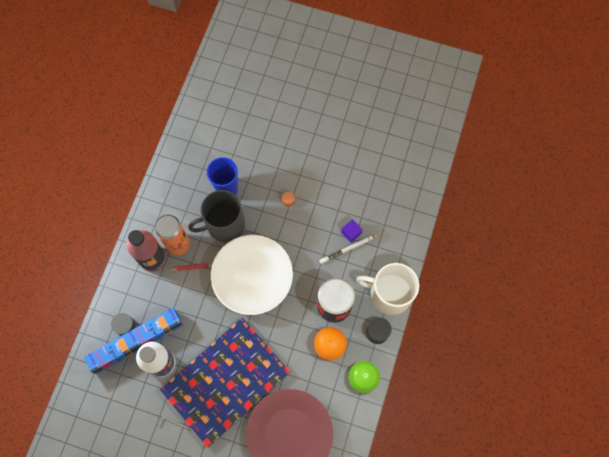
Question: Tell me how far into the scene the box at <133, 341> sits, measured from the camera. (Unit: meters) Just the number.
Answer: 1.5

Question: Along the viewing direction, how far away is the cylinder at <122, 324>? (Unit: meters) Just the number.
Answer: 1.5

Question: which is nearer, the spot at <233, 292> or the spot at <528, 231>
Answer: spot at <233, 292>

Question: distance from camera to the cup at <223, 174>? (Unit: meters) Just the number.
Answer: 1.6

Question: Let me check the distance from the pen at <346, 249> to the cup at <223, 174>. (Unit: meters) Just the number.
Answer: 0.3

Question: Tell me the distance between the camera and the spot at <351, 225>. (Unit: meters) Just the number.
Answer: 1.6

